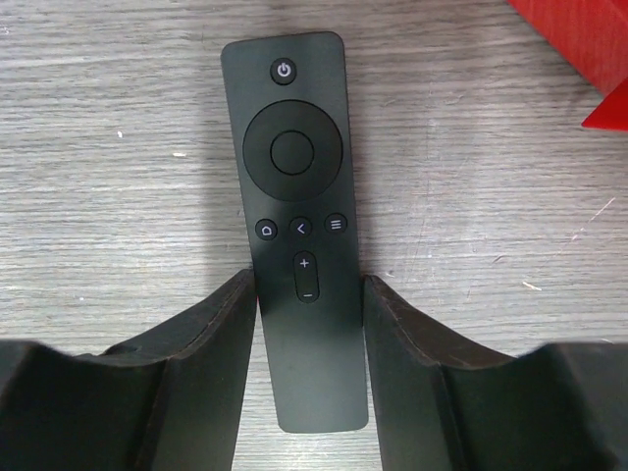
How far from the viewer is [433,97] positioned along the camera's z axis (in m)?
0.129

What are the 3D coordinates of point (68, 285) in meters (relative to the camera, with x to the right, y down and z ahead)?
(-0.100, 0.020, 0.154)

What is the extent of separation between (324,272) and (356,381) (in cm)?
4.9

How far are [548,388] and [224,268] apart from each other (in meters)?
0.127

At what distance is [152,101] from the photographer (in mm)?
131

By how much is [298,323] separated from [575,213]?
4.35 inches

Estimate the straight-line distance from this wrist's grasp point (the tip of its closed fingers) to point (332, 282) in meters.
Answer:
0.015

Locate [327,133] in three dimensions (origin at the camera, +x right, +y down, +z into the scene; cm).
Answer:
(0.4, -3.2, 12.0)

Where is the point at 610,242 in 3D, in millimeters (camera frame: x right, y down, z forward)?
(112, 3, 144)

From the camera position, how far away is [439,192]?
139 millimetres

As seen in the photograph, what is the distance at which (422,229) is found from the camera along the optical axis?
14.4cm

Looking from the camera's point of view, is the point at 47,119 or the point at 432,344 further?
the point at 47,119

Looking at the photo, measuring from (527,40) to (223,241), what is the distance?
0.410 feet

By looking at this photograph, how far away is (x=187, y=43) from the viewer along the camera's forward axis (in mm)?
125

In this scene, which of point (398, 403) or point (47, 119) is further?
point (47, 119)

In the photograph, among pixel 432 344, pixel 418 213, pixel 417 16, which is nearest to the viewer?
pixel 432 344

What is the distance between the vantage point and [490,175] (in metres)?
0.137

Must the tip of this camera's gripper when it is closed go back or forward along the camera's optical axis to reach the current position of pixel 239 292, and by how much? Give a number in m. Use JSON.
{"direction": "back", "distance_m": 0.029}

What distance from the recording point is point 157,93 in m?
0.130

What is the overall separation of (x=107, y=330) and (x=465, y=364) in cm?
14.9

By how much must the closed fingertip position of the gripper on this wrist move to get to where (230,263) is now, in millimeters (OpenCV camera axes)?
(-30, -7, 0)

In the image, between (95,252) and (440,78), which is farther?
(95,252)

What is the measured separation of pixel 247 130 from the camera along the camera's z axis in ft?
0.395

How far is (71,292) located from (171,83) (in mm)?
94

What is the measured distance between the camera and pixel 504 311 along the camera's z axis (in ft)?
0.507

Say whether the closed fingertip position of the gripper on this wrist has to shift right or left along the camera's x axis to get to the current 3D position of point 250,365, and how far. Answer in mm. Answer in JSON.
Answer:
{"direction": "left", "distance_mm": 25}

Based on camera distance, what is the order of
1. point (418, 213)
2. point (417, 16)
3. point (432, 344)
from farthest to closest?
point (418, 213), point (417, 16), point (432, 344)
